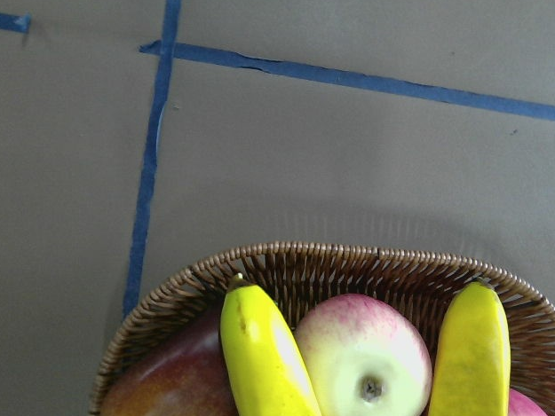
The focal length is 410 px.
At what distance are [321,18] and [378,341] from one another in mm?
206

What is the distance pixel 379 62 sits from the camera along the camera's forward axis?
0.28 m

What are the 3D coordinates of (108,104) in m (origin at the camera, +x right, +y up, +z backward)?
(-0.111, 0.068, -0.270)

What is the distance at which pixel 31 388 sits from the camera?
0.929ft

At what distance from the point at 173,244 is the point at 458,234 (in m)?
0.20

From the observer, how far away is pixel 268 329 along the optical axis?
19.6 centimetres

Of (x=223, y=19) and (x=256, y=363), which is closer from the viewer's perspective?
(x=256, y=363)

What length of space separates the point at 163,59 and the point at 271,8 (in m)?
0.08

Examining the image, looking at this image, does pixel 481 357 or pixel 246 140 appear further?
pixel 246 140

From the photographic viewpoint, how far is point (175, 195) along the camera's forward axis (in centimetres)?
27.7

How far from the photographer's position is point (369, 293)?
27.7 centimetres

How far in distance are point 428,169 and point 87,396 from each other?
0.28 m

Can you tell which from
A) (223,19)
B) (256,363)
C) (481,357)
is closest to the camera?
(256,363)

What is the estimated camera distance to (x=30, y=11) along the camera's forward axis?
0.863ft

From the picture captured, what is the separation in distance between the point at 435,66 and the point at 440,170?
0.07m

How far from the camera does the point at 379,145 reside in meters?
0.28

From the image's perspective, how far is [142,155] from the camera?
27.4 centimetres

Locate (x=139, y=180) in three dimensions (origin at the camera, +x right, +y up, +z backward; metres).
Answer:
(-0.092, 0.018, -0.275)

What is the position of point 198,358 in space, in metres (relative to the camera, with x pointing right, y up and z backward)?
(-0.042, -0.081, -0.220)

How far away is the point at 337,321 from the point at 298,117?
0.14m

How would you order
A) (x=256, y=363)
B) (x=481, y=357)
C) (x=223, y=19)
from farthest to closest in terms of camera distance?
(x=223, y=19) > (x=481, y=357) > (x=256, y=363)

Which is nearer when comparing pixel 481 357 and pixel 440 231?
pixel 481 357

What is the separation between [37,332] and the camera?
0.28m
